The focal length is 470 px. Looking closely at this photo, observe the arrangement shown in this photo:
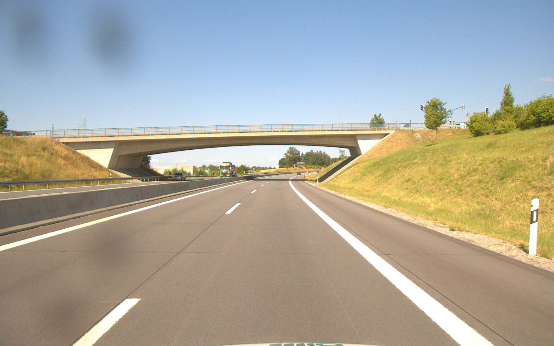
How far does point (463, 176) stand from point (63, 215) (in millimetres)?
21735

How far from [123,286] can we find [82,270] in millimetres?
1345

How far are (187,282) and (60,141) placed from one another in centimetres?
7219

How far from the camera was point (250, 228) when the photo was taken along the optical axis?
12.6 meters

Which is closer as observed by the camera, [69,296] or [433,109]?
[69,296]

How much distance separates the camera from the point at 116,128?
242 feet

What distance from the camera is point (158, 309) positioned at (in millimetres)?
5200

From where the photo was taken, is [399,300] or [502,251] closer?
[399,300]

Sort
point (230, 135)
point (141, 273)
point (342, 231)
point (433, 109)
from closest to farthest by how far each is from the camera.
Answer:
point (141, 273)
point (342, 231)
point (433, 109)
point (230, 135)

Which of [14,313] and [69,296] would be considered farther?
[69,296]

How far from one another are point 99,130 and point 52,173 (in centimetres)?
2048

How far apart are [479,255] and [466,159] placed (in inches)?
953

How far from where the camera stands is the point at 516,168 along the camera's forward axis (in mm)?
22381

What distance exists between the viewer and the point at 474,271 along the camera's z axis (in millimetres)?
7358

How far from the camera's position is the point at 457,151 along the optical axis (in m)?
36.3

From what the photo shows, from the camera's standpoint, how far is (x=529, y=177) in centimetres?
2003

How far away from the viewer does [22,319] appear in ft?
15.6

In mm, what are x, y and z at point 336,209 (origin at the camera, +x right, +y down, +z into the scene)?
(2313, 1580, 19608)

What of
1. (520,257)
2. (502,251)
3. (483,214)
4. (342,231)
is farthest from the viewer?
(483,214)

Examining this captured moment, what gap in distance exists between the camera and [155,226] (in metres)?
12.8

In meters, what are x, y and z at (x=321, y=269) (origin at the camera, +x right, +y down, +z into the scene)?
(0.64, 1.51, 7.44)

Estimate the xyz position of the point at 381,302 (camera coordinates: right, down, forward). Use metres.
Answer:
(1.20, 1.51, 5.59)

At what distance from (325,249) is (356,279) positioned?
103 inches
